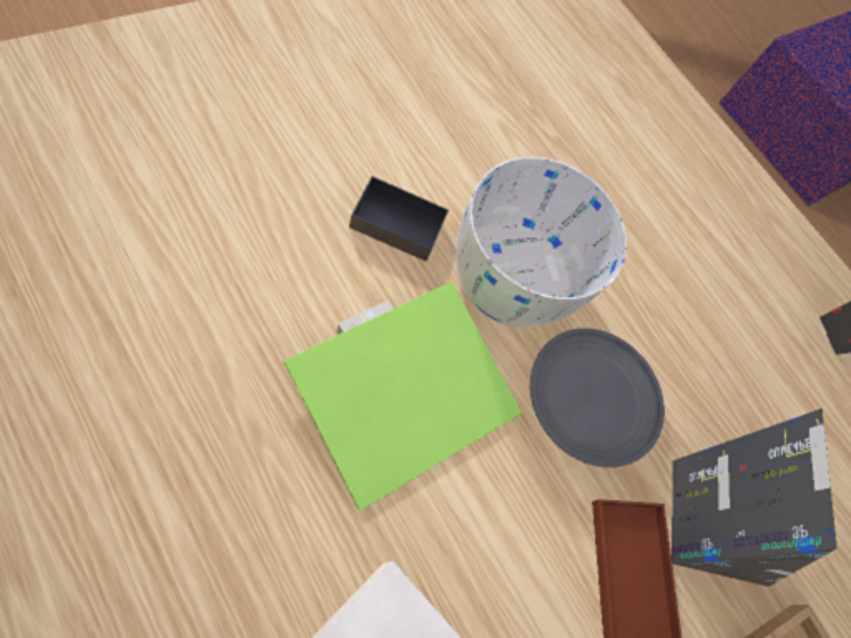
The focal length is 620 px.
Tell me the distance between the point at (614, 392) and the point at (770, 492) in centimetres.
16.5 cm
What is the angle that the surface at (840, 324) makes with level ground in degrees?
90°
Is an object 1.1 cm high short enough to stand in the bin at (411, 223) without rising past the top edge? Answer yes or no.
yes
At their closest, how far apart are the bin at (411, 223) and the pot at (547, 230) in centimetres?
1.9 cm
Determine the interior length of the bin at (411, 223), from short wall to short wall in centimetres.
7.8 cm
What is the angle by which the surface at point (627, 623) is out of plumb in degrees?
90°
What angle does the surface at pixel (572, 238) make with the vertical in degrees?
14°
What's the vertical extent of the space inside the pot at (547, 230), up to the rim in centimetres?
8.7 cm
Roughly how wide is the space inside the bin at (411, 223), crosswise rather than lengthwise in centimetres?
4.8 cm
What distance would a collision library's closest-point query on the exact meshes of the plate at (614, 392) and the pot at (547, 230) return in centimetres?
1.3 cm
